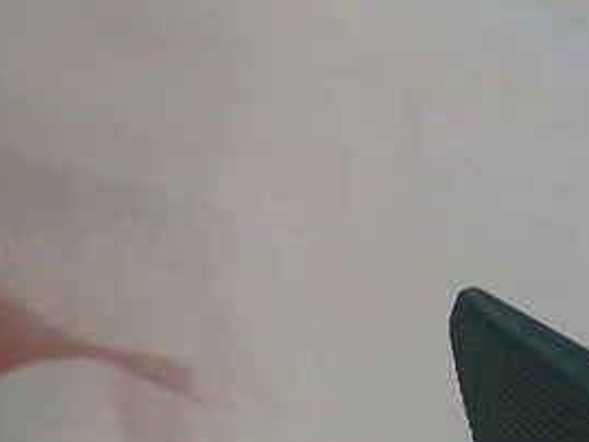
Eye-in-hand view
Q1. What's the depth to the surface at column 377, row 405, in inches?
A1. approximately 10.8 inches

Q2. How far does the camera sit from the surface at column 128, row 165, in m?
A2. approximately 0.232 metres

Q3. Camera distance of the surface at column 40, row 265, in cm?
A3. approximately 22.8 centimetres

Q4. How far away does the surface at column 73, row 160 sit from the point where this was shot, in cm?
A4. approximately 22.7 centimetres

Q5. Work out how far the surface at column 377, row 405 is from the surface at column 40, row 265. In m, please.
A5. approximately 0.115 metres

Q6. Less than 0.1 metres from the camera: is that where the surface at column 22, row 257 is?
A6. nope

